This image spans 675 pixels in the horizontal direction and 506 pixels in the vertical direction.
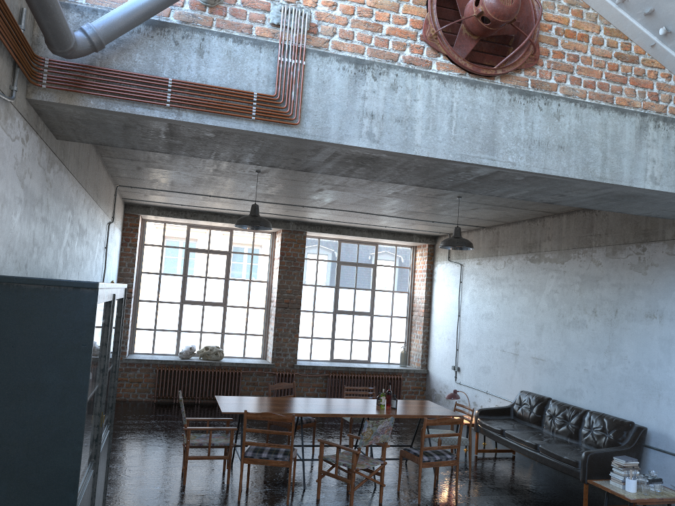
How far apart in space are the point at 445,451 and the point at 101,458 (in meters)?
4.14

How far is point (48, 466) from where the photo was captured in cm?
315

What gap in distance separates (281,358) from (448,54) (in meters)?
8.96

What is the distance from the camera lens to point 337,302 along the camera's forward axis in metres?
13.7

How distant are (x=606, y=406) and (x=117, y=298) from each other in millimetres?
6527

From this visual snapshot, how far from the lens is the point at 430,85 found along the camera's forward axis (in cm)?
450

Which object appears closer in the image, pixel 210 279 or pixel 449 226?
pixel 449 226

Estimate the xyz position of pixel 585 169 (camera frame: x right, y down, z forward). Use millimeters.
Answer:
(2063, -693, 4859)

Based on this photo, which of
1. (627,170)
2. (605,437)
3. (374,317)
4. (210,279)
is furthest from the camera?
(374,317)

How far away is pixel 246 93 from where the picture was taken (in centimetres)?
408

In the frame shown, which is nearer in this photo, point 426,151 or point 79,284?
point 79,284

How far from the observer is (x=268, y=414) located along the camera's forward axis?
6481 mm

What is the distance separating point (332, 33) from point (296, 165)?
3.76 ft

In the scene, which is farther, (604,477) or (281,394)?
(281,394)

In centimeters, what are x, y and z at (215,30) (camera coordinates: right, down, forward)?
(-87, -159, 417)

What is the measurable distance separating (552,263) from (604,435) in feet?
9.54

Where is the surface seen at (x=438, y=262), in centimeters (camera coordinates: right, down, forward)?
(229, 22, 1332)

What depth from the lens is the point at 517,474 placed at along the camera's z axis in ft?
27.2

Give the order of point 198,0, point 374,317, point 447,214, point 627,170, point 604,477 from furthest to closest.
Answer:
1. point 374,317
2. point 447,214
3. point 604,477
4. point 627,170
5. point 198,0

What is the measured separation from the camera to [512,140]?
4.68 m

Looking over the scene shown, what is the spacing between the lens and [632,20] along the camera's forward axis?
16.4ft

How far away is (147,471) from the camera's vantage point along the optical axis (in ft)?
23.8

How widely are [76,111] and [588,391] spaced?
7462 mm
